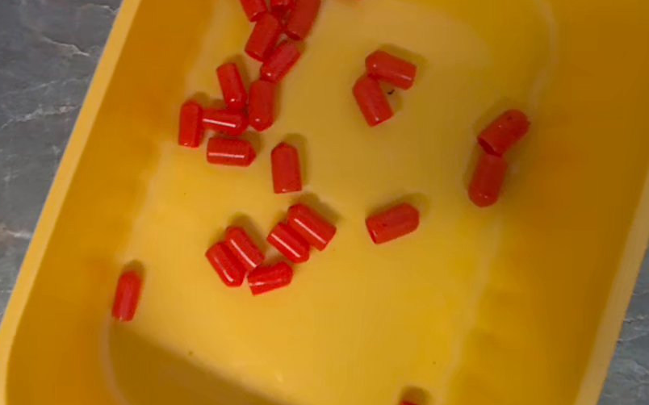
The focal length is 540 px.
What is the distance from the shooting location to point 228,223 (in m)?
0.223

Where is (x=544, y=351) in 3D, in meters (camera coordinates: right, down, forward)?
(0.067, 0.043, 0.195)

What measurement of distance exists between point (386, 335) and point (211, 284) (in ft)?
0.236

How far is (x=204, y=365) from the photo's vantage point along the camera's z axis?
0.724 ft

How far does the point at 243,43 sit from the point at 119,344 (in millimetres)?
129

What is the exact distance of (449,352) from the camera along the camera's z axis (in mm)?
231

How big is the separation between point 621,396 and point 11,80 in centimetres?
27.6

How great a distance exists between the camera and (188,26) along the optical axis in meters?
0.206

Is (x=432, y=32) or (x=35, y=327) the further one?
(x=432, y=32)

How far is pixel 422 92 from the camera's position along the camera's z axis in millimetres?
233

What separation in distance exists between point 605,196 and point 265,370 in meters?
0.132

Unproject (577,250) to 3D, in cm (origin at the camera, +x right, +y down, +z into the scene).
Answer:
(7.6, 1.3, 19.3)

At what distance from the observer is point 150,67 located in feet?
0.610

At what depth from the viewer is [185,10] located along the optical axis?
0.198 meters

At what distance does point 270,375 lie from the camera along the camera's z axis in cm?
22.4

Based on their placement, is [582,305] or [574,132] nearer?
[582,305]

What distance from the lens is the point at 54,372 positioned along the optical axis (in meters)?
0.177

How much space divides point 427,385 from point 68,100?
18.5 centimetres

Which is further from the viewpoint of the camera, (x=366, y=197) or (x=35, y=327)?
(x=366, y=197)

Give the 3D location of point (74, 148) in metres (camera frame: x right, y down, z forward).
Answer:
(-0.078, -0.016, 0.157)

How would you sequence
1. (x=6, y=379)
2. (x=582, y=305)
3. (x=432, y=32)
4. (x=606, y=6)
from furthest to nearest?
(x=432, y=32) > (x=606, y=6) > (x=582, y=305) > (x=6, y=379)

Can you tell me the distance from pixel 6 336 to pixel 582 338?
0.171 m

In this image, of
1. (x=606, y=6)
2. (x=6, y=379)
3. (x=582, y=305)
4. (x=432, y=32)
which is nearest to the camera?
(x=6, y=379)
